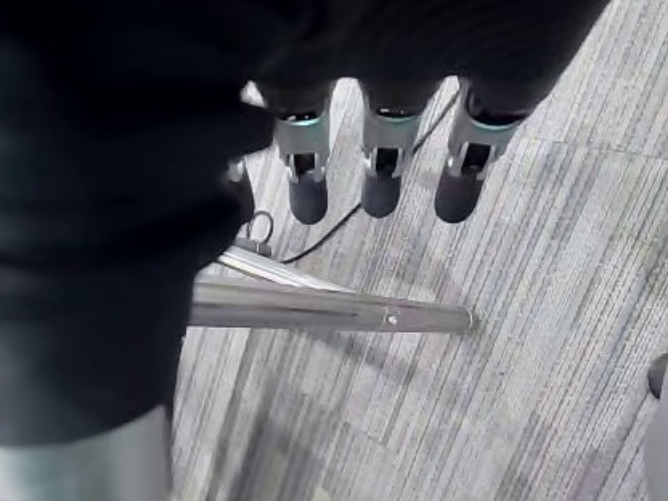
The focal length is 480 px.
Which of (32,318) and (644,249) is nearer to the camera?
(32,318)

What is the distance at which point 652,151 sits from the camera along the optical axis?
0.588m

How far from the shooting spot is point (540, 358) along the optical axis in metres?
0.606

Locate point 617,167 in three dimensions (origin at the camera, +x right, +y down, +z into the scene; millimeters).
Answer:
(326, -92, 602)

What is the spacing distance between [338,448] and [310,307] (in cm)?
39.3

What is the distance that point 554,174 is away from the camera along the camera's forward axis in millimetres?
637

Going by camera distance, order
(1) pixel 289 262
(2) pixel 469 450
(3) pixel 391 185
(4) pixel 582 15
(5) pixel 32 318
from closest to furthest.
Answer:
(5) pixel 32 318 → (4) pixel 582 15 → (3) pixel 391 185 → (2) pixel 469 450 → (1) pixel 289 262

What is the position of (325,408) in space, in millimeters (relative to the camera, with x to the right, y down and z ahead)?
(-14, 261, 775)

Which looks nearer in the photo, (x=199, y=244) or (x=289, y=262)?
(x=199, y=244)

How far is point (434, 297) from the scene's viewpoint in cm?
69.9

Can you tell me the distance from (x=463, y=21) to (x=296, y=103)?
0.056 meters

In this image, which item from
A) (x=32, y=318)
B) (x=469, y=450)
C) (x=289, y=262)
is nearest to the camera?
(x=32, y=318)

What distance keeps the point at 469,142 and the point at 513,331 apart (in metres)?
0.534

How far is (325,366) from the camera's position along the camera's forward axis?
78.7cm

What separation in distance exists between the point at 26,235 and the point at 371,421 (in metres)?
0.730

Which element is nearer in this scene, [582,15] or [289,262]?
[582,15]

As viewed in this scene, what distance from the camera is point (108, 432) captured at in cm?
6.1

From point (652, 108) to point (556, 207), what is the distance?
0.140 meters

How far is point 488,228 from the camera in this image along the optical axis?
0.671m

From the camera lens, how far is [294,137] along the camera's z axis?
5.98 inches

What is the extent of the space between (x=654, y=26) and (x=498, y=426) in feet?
1.644

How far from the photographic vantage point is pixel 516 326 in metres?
0.629

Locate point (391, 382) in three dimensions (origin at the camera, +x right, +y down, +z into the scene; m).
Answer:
(0.086, 0.199, 0.716)
